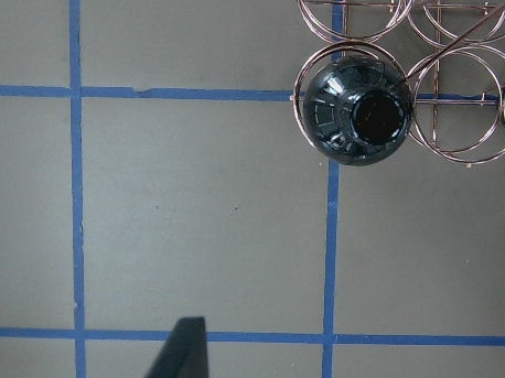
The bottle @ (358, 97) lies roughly 10.2 centimetres from the fingertips.
